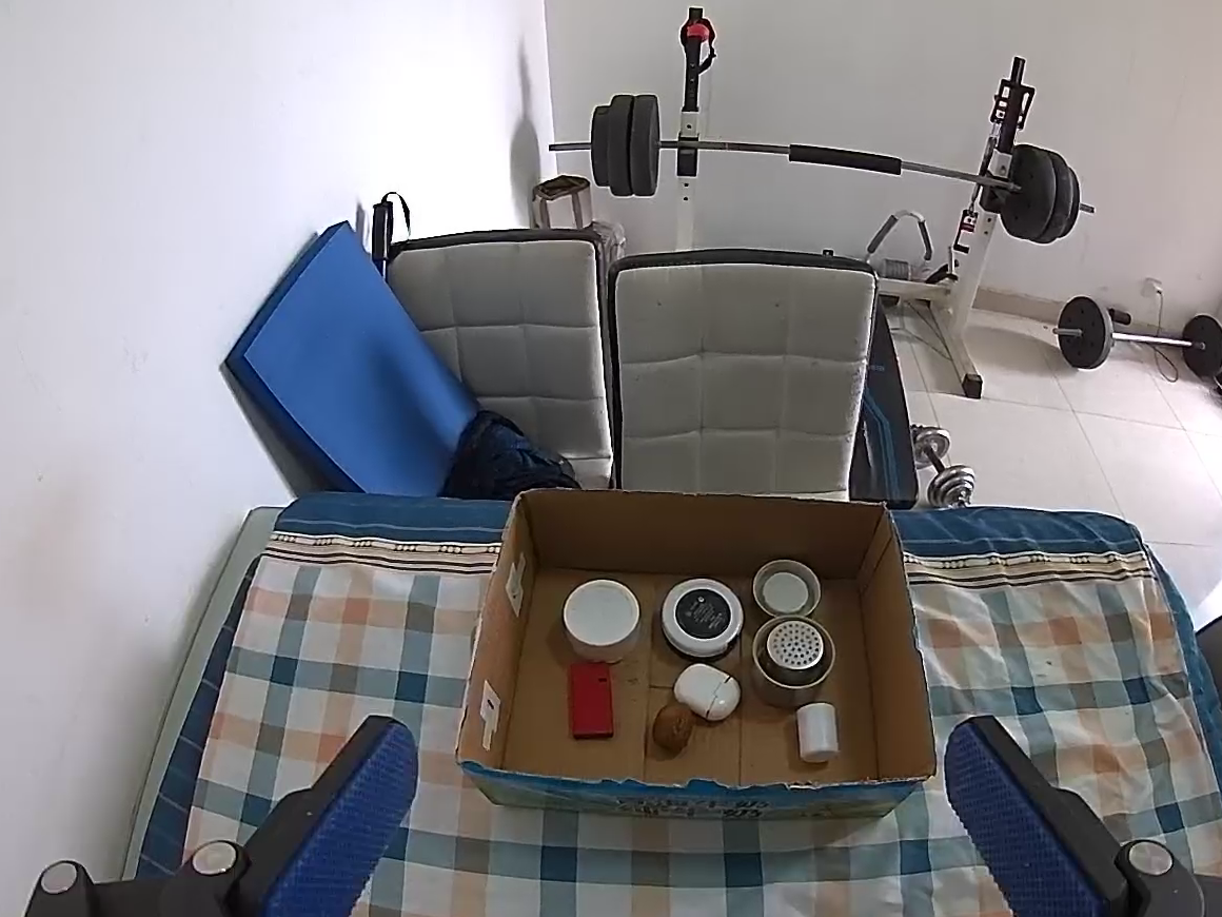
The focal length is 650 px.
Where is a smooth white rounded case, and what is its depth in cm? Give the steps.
Pixel: (708, 690)
Endpoints: (681, 674), (735, 709)
Size in pixels = sqrt((735 - 681)^2 + (709 - 674)^2) = 64 px
Actual size: about 5.2 cm
Depth = focal length * actual size / size in pixels = 650 * 5.2 / 64 = 52.8 cm
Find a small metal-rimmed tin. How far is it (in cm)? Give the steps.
Pixel: (787, 588)
Endpoints: (752, 588), (820, 588)
Size in pixels = 820 - 752 = 68 px
Actual size: about 6.0 cm
Depth = focal length * actual size / size in pixels = 650 * 6.0 / 68 = 57.4 cm
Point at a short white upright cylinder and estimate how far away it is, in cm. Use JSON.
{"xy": [819, 729], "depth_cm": 47.8}
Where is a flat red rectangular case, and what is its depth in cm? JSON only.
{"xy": [592, 701], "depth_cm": 50.8}
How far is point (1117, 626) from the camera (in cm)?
54.3
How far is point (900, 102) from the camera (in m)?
1.635
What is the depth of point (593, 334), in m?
0.943
